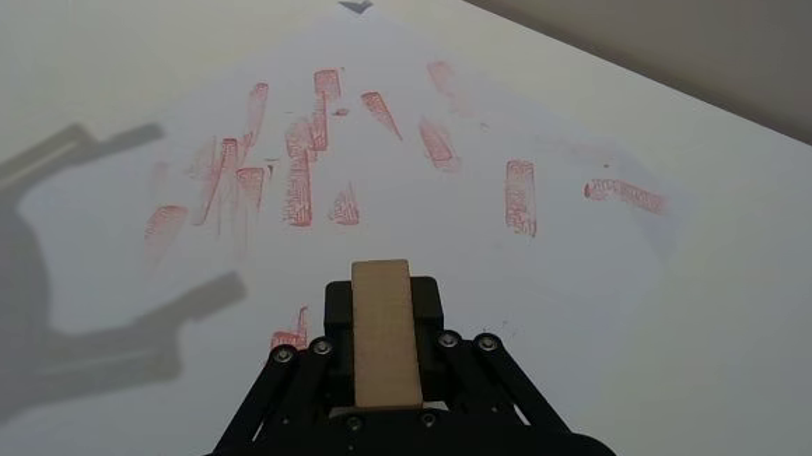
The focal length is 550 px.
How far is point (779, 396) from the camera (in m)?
0.20
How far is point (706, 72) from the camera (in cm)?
30.6
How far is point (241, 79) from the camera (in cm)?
27.2
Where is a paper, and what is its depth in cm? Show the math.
Location: (350, 143)
Opposite edges: (51, 277), (664, 182)
Size in pixels = sqrt((664 - 51)^2 + (277 - 182)^2) = 620 px
Actual size: about 26.2 cm
Distance = focal length * actual size / size in pixels = 550 * 26.2 / 620 = 23.2 cm
